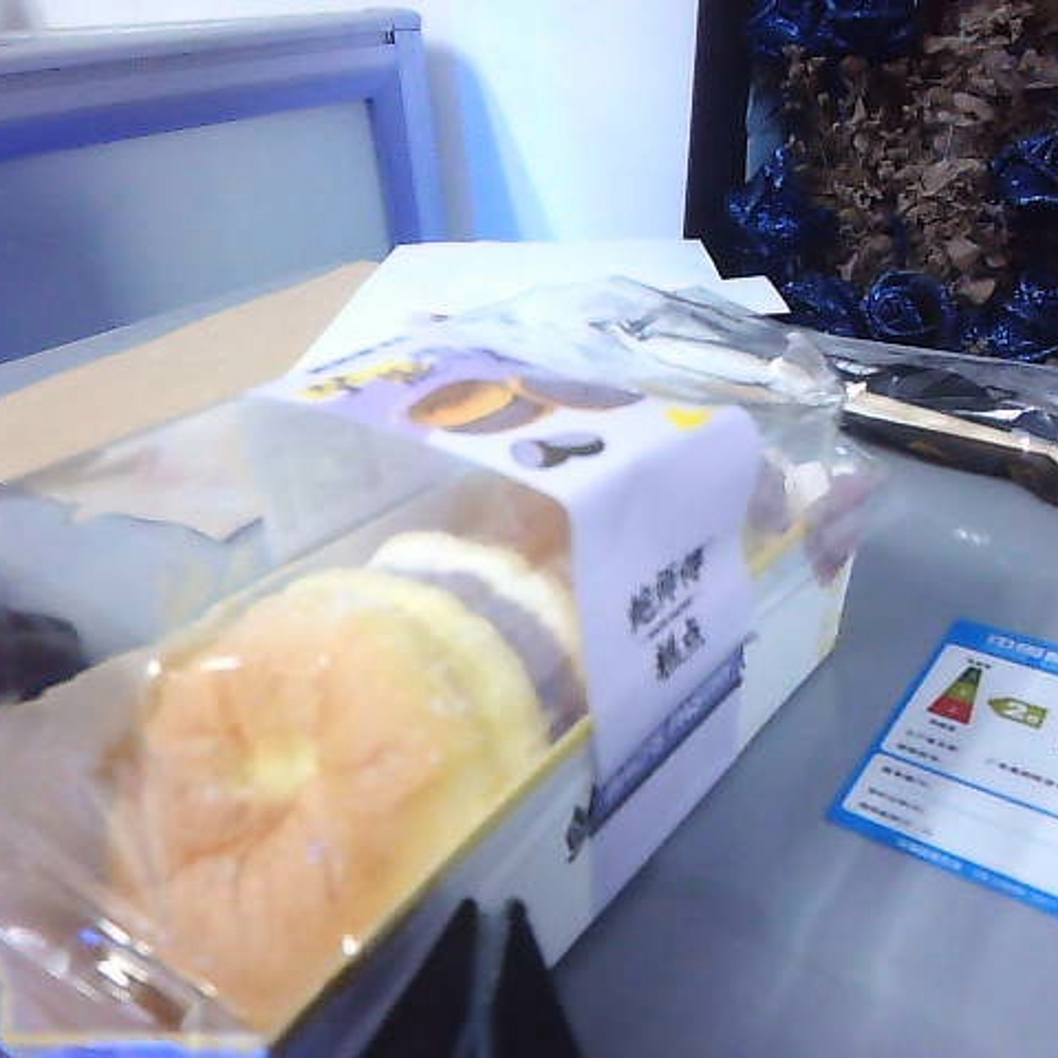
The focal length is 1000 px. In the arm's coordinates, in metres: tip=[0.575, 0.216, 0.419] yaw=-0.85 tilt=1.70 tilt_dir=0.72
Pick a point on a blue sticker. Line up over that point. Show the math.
Blue sticker: at (1023, 770)
Spot straight below the gripper: below the image
Offset right in the image ≈ 0.079 m
Offset up in the image ≈ 0.064 m
Image right, in the arm's axes = (cos(yaw), sin(yaw)) = (cos(-0.85), sin(-0.85)) = (0.660, -0.751)
Image up, in the arm's axes = (-sin(yaw), cos(yaw)) = (0.751, 0.660)
Move = offset right × image right + offset up × image up = 0.079 × (0.660, -0.751) + 0.064 × (0.751, 0.660) = (0.100, -0.017) m
New position = tip + move = (0.575, 0.216) + (0.100, -0.017) = (0.675, 0.199) m
Length of the move = √(0.100² + (-0.017)²) = 0.101 m
Lined up before moving (within 0.02 m)? 0.101 ≥ 0.02, so no
